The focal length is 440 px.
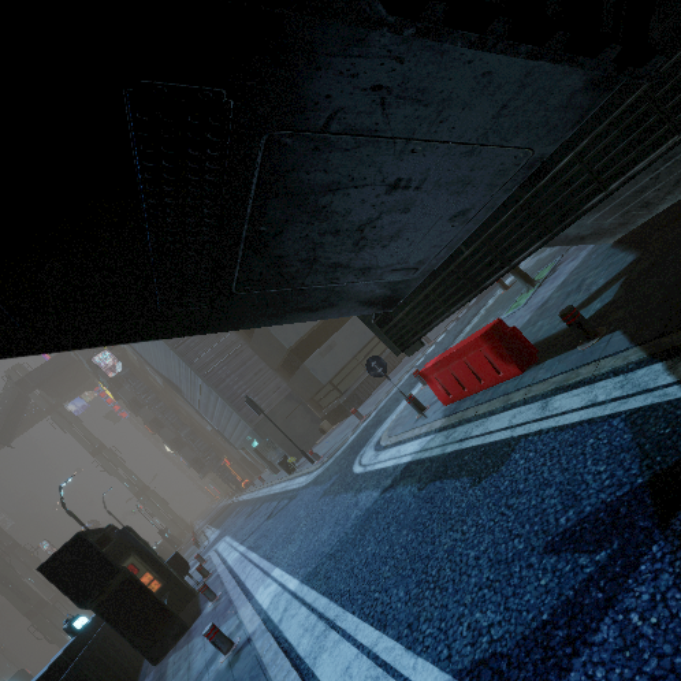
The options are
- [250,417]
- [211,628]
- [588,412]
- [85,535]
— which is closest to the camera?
[588,412]

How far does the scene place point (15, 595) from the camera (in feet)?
170

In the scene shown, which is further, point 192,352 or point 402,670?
point 192,352

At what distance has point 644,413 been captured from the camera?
12.1 ft

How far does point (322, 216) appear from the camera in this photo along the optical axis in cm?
379

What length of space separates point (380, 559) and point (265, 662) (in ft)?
7.23

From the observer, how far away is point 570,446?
4.22 m

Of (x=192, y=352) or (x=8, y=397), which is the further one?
(x=8, y=397)

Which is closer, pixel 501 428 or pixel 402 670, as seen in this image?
pixel 402 670

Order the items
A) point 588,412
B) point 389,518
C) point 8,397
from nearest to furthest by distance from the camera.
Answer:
point 588,412 < point 389,518 < point 8,397

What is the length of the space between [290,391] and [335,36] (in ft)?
76.5

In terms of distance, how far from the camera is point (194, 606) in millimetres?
13889

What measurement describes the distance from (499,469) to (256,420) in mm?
20119

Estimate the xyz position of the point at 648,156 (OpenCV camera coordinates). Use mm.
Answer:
(2357, -1401, 3219)

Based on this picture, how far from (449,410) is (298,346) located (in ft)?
50.4

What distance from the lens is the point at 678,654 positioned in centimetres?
199

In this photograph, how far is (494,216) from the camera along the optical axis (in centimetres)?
447

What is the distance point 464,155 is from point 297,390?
2187cm

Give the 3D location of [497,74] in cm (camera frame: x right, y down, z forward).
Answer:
(98, -165, 274)

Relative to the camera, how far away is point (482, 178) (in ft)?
12.5

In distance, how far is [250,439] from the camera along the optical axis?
86.0 feet

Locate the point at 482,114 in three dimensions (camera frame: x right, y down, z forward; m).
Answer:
(0.99, -1.56, 3.05)

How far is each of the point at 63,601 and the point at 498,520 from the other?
3017 inches
